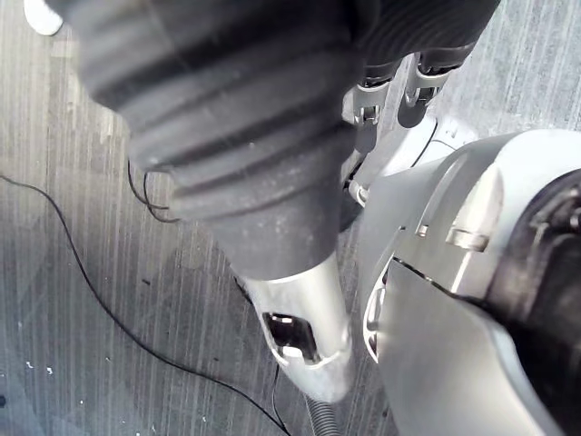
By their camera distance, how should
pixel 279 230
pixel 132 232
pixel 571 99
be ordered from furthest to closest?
pixel 132 232, pixel 571 99, pixel 279 230

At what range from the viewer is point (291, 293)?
0.226 ft

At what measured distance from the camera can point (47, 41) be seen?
78.8cm

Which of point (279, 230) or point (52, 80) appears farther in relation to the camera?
point (52, 80)

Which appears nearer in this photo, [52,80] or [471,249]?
[471,249]

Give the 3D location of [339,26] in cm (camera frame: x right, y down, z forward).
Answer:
(1.0, -3.7, 4.9)

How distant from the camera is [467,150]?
4.68 inches

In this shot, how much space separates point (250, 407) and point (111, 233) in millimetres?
621

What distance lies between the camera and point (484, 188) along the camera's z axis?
9.1 cm

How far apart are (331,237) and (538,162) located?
0.259 feet

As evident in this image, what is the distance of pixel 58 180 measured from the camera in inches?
32.09

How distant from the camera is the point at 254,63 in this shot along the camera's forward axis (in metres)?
0.045

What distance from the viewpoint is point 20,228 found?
869mm

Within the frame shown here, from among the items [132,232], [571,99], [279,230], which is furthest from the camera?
[132,232]

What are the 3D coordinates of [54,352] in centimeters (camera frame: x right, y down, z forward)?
(-75.5, 40.3, 88.5)

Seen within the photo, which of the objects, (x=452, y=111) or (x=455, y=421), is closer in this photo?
(x=455, y=421)

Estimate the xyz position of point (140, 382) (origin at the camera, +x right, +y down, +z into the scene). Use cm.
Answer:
(-43.0, 45.5, 81.1)

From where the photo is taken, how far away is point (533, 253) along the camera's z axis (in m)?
0.086

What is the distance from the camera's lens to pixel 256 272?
6.7 centimetres

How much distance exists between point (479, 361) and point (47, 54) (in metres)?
1.187

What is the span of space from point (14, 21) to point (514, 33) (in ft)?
4.519

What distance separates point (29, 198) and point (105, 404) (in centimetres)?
69.5
